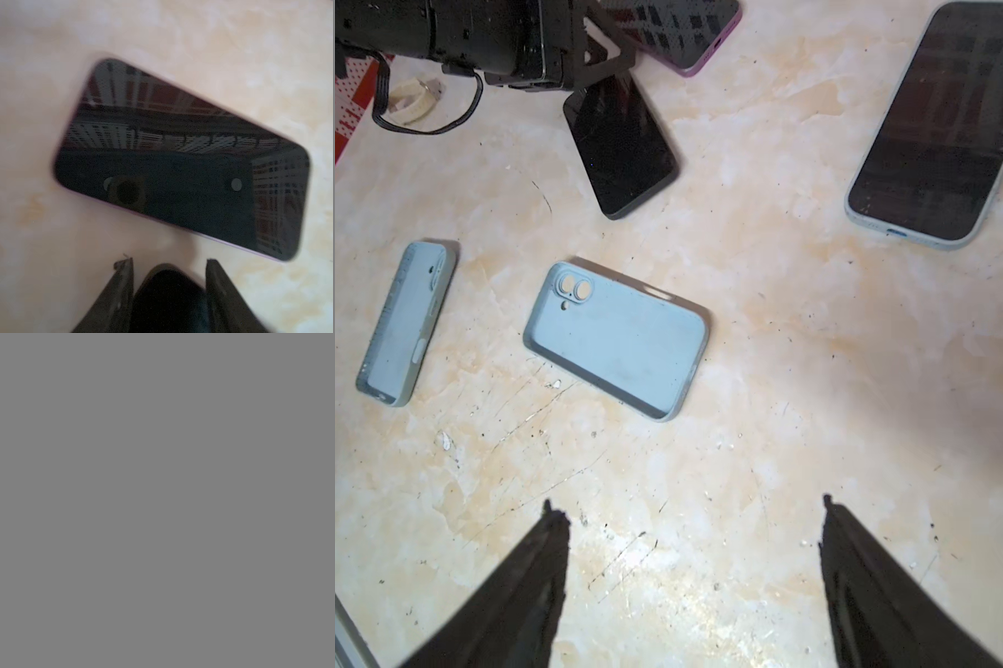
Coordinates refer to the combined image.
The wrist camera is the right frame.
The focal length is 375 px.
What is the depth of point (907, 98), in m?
0.237
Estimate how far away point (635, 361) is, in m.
0.271
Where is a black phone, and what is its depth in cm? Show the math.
Position in the image: (620, 145)
Endpoints: (582, 162), (661, 126)
Apparent size = sqrt((661 - 582)^2 + (162 - 126)^2) = 87 px
Physical size ≈ 7.6 cm
Depth = focal length * physical size / apparent size = 375 * 7.6 / 87 = 32.8 cm
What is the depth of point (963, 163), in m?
0.216
